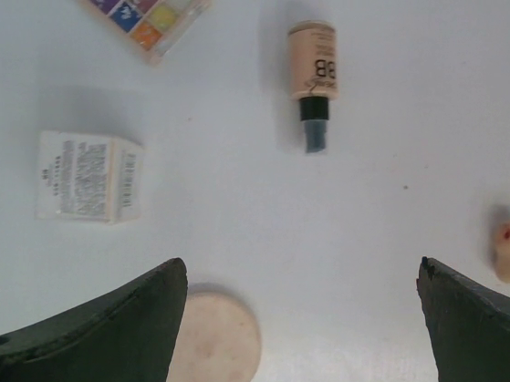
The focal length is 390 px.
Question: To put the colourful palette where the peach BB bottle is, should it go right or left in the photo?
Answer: right

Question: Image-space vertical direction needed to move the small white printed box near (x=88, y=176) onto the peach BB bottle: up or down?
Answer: up

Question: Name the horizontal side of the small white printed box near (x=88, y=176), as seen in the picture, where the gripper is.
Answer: right

